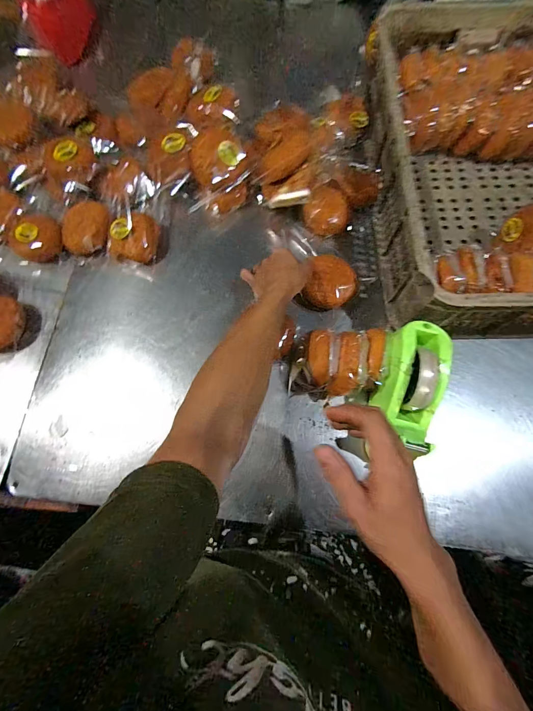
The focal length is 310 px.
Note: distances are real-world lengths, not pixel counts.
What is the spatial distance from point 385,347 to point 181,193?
1.542 feet

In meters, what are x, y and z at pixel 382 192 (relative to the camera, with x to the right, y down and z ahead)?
(0.219, -0.307, 0.593)

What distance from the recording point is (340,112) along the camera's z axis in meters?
0.644

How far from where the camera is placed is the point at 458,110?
590 mm

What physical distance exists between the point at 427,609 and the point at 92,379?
1.721ft

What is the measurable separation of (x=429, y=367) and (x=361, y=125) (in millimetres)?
545

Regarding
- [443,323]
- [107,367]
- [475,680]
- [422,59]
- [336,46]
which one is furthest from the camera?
[336,46]

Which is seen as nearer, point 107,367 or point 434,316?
point 434,316

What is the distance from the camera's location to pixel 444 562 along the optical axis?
25.2 cm

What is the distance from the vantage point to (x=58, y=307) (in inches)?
22.74

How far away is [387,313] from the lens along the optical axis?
1.775 feet

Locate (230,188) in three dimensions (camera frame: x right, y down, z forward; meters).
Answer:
(-0.068, -0.315, 0.593)

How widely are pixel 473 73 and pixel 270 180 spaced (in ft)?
1.445

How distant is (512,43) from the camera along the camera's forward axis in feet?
2.026

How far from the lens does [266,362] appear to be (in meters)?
0.353

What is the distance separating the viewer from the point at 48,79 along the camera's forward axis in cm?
65.2

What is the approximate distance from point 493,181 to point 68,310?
0.868m

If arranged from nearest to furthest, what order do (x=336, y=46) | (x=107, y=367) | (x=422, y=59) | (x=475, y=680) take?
(x=475, y=680) < (x=107, y=367) < (x=422, y=59) < (x=336, y=46)

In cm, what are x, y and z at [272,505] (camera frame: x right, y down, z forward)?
(0.9, 22.7, 47.6)

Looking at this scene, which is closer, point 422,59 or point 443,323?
point 443,323

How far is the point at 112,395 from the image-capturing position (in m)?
0.517

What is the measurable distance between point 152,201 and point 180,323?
252 mm
